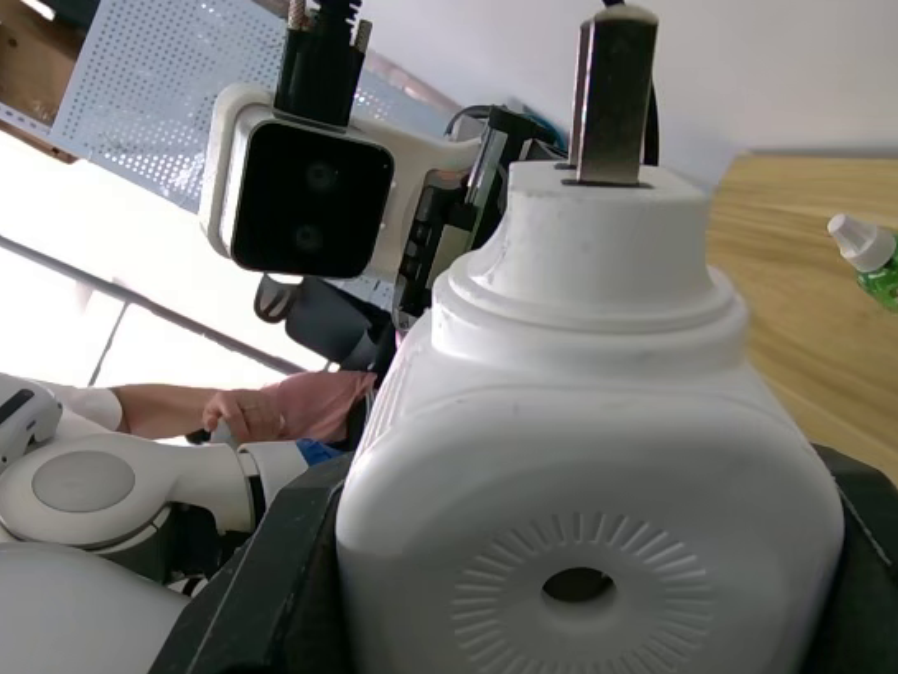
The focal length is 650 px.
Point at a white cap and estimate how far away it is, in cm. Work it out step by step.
Position in the image: (867, 246)
Edge pixels: (831, 235), (891, 256)
Size in pixels = √((891 − 831)² + (256 − 235)²) = 64 px
Actual size ≈ 4.4 cm
Depth = focal length × actual size ÷ size in pixels = 650 × 4.4 ÷ 64 = 44.7 cm
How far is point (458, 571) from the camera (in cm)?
6.9
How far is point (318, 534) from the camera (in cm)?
7.1
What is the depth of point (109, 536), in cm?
28.3
